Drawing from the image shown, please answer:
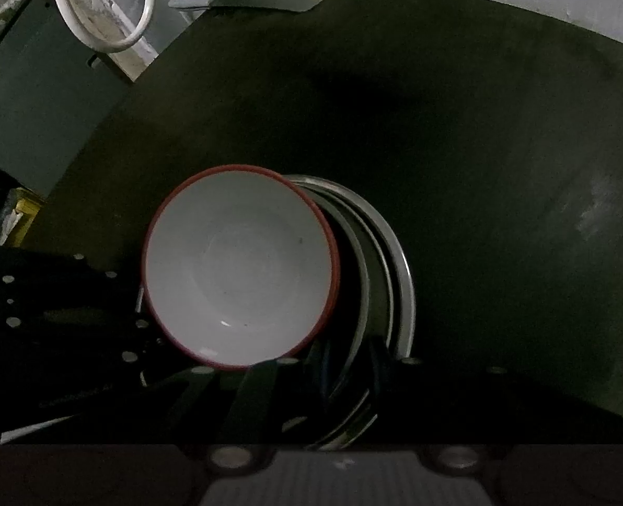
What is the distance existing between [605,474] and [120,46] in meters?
0.70

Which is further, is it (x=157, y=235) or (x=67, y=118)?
(x=67, y=118)

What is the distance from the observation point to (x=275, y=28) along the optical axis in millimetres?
372

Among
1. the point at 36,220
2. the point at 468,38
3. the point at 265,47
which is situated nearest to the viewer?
the point at 468,38

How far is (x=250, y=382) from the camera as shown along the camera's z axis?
89 millimetres

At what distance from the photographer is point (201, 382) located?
0.09 meters

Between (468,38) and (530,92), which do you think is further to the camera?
(468,38)

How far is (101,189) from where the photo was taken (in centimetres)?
37.7

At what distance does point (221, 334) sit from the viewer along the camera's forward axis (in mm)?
162

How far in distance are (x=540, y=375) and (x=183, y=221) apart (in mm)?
193

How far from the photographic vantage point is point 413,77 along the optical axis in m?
0.28

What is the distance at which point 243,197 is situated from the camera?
163mm

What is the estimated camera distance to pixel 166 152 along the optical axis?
1.155 feet

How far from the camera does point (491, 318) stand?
7.64 inches

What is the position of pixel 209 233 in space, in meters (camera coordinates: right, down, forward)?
(-0.045, -0.009, 0.168)

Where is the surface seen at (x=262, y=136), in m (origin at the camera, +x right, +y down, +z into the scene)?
(-0.042, -0.095, 0.309)

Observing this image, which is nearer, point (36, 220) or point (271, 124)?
point (271, 124)

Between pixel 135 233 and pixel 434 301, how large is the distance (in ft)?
0.84

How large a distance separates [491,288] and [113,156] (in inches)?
15.77

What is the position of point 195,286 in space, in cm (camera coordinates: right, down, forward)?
(-5.2, 1.5, 16.8)

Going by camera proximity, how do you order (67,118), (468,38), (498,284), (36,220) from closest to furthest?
(498,284) → (468,38) → (36,220) → (67,118)

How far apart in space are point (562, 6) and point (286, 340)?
0.36 m

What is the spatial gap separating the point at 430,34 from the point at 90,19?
621mm
